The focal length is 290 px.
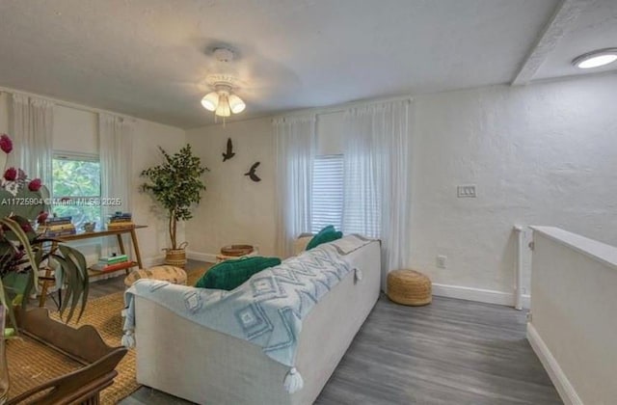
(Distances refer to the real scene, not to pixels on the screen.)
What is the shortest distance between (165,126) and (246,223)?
2.12m

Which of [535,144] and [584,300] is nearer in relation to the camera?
[584,300]

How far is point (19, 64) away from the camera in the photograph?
8.29 ft

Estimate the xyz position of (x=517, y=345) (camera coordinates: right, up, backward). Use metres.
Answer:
(1.64, -1.13, -2.25)

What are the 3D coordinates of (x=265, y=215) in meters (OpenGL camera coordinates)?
(-0.66, -0.20, -4.41)

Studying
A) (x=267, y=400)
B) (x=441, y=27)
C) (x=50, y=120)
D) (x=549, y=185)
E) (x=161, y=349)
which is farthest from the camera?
(x=50, y=120)

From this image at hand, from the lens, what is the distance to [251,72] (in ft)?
8.89

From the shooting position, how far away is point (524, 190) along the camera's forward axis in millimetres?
2945

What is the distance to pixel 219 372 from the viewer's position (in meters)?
1.51

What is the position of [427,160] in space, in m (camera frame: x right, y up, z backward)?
(1.38, 0.49, -3.33)

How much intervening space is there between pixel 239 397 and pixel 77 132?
3.96 meters

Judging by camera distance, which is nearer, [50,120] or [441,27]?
[441,27]

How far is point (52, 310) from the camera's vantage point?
9.77 ft

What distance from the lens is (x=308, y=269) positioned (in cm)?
180

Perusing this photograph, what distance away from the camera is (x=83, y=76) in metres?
2.79

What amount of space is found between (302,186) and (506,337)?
2.70 m

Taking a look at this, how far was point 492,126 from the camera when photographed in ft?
9.96

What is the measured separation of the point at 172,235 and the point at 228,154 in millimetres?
1595

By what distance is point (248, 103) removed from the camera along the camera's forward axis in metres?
3.66

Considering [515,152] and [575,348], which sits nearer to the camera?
[575,348]

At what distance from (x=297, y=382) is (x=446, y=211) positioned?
266 cm

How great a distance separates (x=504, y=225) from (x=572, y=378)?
1.70 m

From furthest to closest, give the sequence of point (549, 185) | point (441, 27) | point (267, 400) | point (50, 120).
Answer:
point (50, 120), point (549, 185), point (441, 27), point (267, 400)
